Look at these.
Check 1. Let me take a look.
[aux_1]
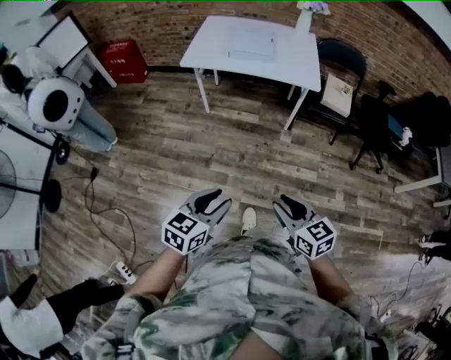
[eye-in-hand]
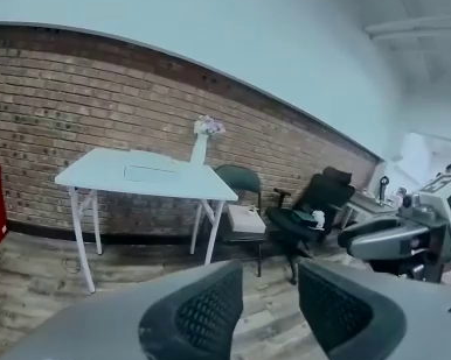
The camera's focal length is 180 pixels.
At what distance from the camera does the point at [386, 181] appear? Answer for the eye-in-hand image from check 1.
224 centimetres

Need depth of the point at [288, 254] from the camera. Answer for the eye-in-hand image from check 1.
177 centimetres

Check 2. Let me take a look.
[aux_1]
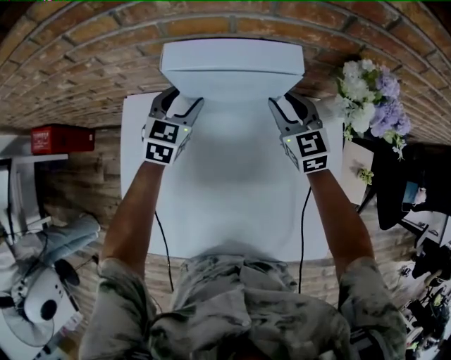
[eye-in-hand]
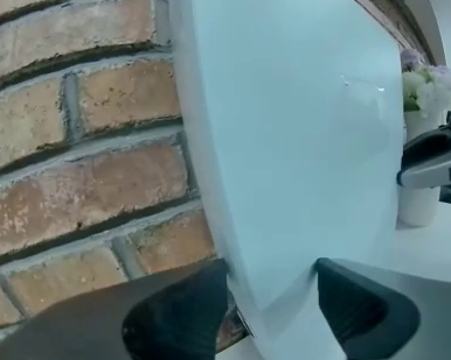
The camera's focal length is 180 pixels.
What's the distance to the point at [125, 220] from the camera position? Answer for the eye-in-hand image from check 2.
13 centimetres

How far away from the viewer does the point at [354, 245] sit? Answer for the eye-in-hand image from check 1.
17 centimetres

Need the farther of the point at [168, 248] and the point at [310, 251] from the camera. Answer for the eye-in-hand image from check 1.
the point at [310, 251]

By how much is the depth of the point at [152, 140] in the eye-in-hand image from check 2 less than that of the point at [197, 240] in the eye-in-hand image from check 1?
148 centimetres

